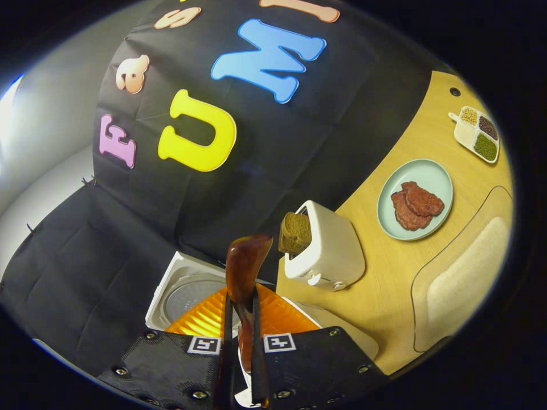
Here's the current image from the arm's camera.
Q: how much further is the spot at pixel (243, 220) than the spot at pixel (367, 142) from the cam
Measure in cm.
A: 23.1 centimeters.
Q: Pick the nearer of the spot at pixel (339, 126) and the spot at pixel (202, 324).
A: The spot at pixel (202, 324).
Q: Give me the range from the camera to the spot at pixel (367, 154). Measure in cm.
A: 54.4 centimeters.
